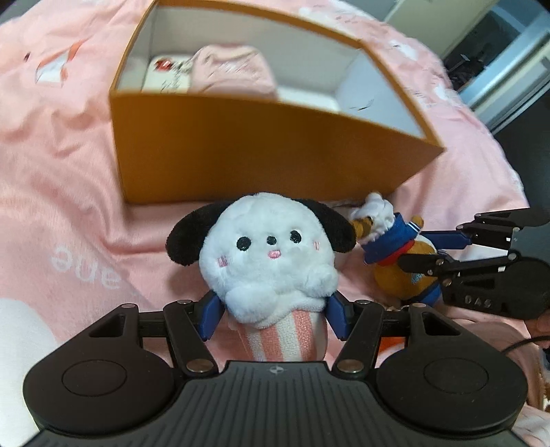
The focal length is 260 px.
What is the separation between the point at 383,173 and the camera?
221 millimetres

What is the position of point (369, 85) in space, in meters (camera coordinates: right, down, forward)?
(0.118, -0.182, 0.277)

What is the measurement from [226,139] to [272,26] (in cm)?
19.6

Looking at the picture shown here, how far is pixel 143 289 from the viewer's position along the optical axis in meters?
0.147

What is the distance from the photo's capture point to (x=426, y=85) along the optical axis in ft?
1.826

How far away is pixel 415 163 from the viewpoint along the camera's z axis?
8.41 inches

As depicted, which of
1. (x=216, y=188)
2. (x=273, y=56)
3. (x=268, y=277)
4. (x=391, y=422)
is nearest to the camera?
(x=391, y=422)

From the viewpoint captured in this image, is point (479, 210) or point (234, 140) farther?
point (479, 210)

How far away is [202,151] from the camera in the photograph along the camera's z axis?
0.142 metres

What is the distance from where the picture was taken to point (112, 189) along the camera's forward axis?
15.4 cm

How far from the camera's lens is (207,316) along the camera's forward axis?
0.314 ft

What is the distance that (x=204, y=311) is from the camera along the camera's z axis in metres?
0.096

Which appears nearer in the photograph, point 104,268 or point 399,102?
point 104,268

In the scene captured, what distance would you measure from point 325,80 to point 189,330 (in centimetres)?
35.0

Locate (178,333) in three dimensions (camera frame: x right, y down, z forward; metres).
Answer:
(-0.032, 0.035, 0.074)

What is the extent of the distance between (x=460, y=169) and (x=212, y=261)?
0.988 feet

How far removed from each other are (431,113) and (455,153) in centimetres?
21.1

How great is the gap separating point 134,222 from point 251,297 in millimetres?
113

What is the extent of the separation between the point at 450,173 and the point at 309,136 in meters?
0.213

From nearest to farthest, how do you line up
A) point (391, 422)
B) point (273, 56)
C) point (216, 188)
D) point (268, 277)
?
point (391, 422) < point (268, 277) < point (216, 188) < point (273, 56)

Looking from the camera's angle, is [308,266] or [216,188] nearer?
[308,266]

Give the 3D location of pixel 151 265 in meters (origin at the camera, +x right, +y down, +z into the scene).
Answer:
(-0.086, 0.027, 0.157)

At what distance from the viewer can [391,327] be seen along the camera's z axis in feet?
0.276
